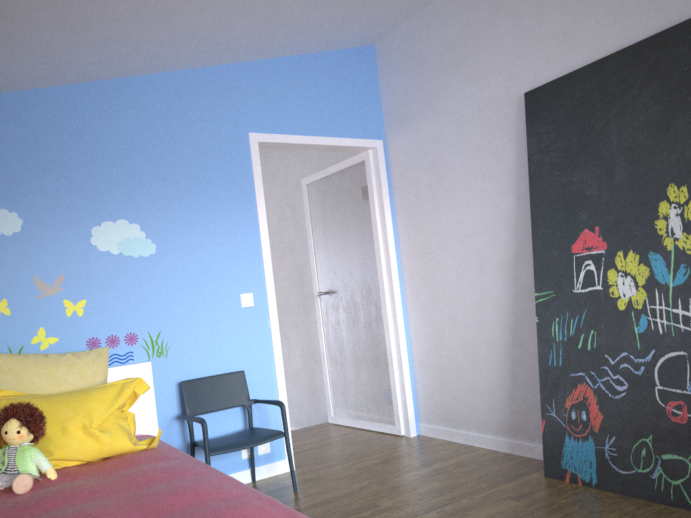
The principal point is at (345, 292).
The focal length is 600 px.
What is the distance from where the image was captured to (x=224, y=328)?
11.7ft

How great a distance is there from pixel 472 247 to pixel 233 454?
1.91m

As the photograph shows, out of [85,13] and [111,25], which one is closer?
[85,13]

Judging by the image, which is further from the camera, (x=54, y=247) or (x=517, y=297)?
(x=517, y=297)

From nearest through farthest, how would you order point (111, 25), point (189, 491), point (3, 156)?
point (189, 491) < point (111, 25) < point (3, 156)

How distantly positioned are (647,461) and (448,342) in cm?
153

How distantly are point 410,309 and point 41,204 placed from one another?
2411mm

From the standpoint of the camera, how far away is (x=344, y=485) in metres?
3.31

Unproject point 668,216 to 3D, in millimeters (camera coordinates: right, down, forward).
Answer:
(1368, -318, 2531)

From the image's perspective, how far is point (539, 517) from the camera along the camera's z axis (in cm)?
256

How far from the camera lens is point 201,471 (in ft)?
7.33

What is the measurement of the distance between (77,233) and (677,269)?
9.51 feet

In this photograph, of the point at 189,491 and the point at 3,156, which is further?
the point at 3,156

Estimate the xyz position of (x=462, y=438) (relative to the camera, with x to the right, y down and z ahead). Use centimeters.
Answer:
(76, 95, 390)

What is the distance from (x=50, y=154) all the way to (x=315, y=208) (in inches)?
87.1

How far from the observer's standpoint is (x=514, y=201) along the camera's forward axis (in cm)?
336

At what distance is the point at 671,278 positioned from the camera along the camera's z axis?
2.52 metres

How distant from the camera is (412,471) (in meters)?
3.43

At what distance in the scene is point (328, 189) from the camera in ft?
15.6

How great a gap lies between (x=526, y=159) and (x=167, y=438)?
252cm

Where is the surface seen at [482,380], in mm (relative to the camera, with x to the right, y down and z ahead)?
(848, 552, 3708)

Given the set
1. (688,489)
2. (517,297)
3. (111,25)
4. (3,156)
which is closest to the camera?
(688,489)

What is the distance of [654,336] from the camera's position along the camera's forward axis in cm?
258
